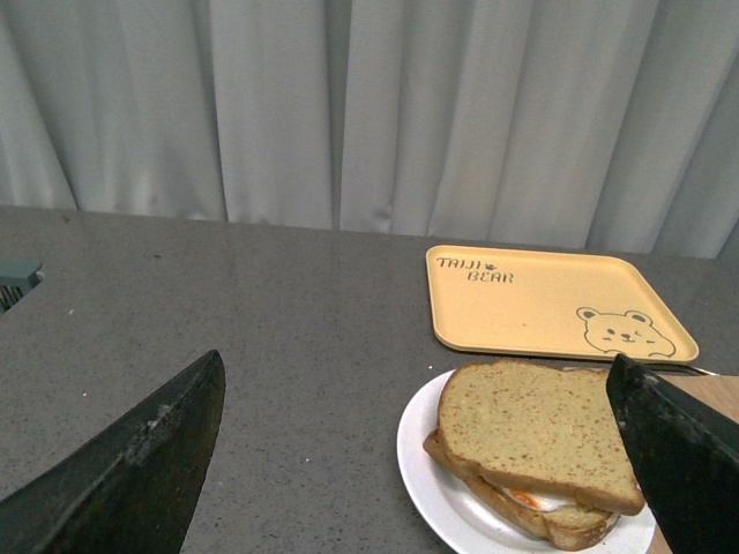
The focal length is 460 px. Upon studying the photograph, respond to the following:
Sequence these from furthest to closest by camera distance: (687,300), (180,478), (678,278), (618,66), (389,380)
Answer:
(678,278)
(687,300)
(618,66)
(389,380)
(180,478)

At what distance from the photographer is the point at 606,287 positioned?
0.649m

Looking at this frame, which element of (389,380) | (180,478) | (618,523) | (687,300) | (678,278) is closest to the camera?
(180,478)

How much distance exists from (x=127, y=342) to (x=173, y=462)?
0.487 metres

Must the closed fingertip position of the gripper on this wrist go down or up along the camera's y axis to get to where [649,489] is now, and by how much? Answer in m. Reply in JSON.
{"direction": "down", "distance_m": 0.020}

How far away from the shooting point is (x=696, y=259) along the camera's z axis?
74.4 cm

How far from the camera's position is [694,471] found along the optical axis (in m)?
0.075

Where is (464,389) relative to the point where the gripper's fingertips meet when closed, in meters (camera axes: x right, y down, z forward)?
(0.069, 0.069, 0.281)

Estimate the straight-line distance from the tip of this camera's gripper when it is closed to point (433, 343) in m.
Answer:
0.437

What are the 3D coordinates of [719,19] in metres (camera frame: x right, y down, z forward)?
(0.432, -0.326, 0.565)

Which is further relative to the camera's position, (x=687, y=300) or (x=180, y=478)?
(x=687, y=300)

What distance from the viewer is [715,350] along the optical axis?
1.801ft

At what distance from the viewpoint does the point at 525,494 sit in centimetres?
32.7

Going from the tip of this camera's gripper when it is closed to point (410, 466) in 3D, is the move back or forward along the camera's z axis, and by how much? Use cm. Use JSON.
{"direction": "forward", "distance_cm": 25.4}

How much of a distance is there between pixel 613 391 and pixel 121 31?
29.18 inches

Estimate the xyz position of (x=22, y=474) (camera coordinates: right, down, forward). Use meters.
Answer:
(-0.278, 0.153, 0.367)

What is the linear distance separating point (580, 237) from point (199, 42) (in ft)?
2.085

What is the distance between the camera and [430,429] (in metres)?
0.392

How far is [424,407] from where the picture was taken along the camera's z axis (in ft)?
1.327

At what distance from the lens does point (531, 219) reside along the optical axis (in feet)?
2.380

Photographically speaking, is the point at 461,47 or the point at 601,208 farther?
the point at 601,208

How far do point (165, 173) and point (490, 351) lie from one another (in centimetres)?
55.3

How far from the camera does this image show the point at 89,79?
0.660 m

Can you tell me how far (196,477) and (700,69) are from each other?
757 mm

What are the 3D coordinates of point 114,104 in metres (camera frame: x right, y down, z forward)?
(-0.378, -0.267, 0.680)

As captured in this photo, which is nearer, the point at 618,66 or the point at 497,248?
the point at 618,66

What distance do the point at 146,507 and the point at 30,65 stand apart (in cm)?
80.8
